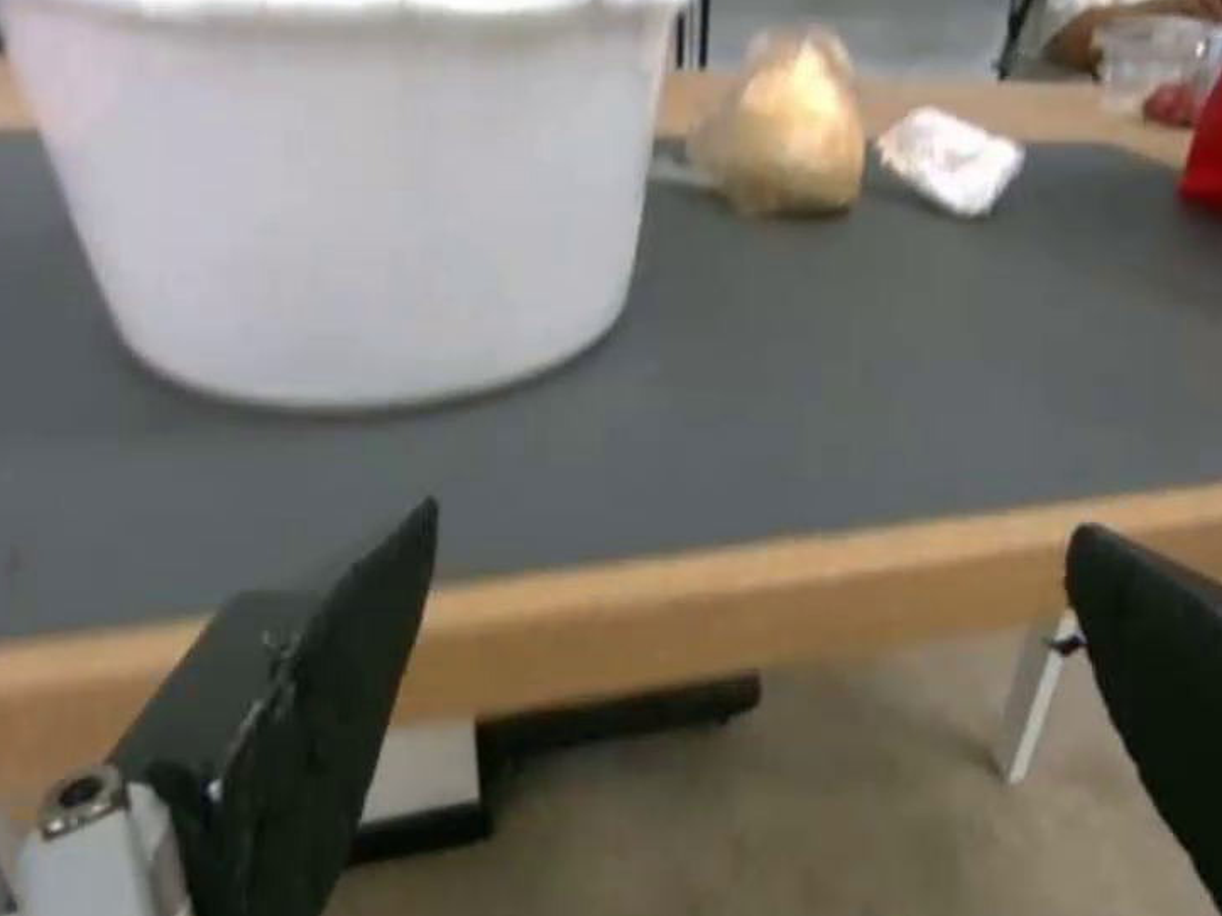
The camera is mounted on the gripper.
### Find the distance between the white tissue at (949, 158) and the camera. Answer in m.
around 0.461m

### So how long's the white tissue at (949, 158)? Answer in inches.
around 2.8in

